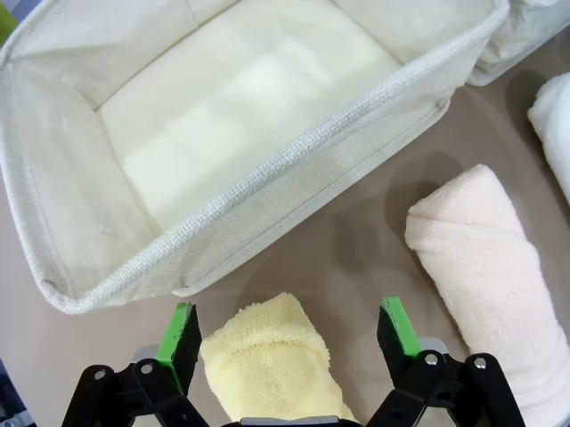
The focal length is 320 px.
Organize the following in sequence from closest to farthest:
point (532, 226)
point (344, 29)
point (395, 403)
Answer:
point (395, 403)
point (532, 226)
point (344, 29)

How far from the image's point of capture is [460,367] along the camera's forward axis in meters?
0.088

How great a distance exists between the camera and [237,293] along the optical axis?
24.8 cm

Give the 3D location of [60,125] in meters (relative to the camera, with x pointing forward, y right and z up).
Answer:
(0.197, -0.171, 0.071)

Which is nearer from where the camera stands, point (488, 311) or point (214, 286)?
point (488, 311)

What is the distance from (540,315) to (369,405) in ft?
0.486

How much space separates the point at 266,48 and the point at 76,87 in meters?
0.180

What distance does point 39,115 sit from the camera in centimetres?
17.2

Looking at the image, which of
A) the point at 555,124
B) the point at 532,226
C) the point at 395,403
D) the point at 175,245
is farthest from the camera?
the point at 532,226

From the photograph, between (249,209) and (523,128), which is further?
(523,128)

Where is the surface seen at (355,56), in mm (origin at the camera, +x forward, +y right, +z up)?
(252, 62, 141)

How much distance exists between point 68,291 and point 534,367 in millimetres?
279

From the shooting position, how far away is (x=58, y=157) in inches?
7.10

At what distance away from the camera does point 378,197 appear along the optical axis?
24.1cm

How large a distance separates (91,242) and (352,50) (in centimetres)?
25.3

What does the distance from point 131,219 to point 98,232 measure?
0.179 feet

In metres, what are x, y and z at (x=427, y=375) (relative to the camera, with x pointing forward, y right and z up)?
(0.084, 0.043, -0.048)

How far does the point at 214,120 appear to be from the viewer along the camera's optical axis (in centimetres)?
26.3

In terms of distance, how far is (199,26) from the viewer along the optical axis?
267mm

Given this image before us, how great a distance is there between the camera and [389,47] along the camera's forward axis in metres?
0.235

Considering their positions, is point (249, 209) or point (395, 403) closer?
point (395, 403)

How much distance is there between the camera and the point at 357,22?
0.248 m

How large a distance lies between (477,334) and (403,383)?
0.136 metres
